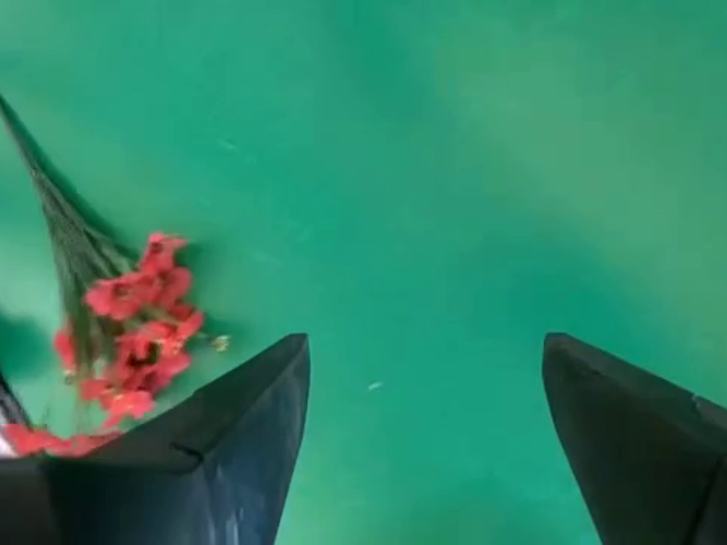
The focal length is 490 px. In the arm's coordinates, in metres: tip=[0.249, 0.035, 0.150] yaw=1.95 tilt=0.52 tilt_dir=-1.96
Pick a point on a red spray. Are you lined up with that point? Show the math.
Red spray: at (131, 324)
Spot straight below the gripper: (518, 303)
Gap right in the picture ≈ -0.229 m
Gap up in the picture ≈ -0.018 m
Picture right, in the arm's axes = (cos(yaw), sin(yaw)) = (cos(1.95), sin(1.95)) = (-0.370, 0.929)
Picture up, in the arm's axes = (-sin(yaw), cos(yaw)) = (-0.929, -0.370)
Move = gap right * picture right + gap up * picture up = -0.229 * (-0.370, 0.929) + (-0.018) * (-0.929, -0.370) = (0.101, -0.206) m
New position = tip + move = (0.249, 0.035) + (0.101, -0.206) = (0.350, -0.171) m
Length of the move = sqrt(0.101^2 + (-0.206)^2) = 0.229 m
Lined up (within 0.02 m)? 0.229 >= 0.02, so no
